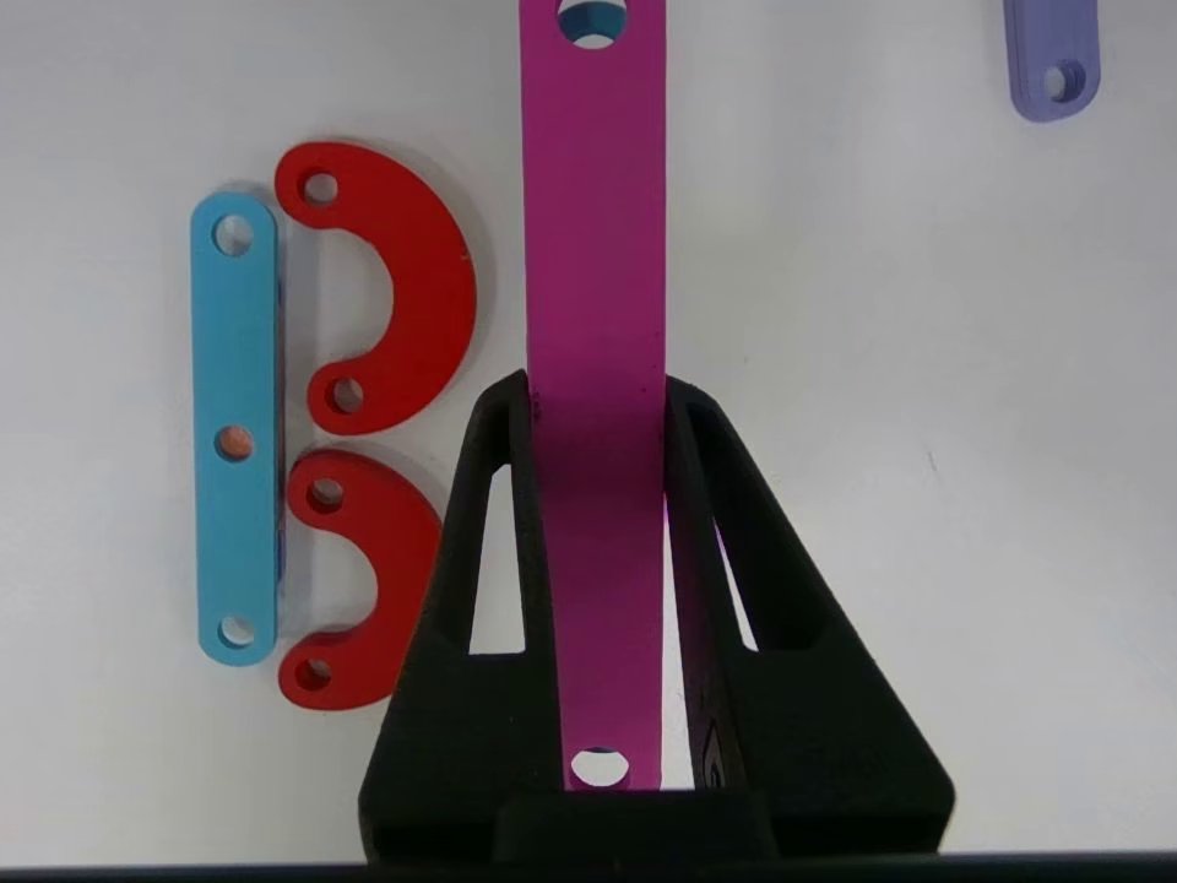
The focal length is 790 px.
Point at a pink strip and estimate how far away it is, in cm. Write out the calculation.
Pixel: (616, 451)
Endpoints: (532, 394), (665, 394)
Apparent span = 665 - 532 = 133 px
Physical span ~ 2.0 cm
Distance from the camera = focal length * physical span / apparent span = 790 * 2.0 / 133 = 11.9 cm
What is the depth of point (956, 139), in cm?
19.8
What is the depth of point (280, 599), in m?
0.22
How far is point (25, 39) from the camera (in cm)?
19.1
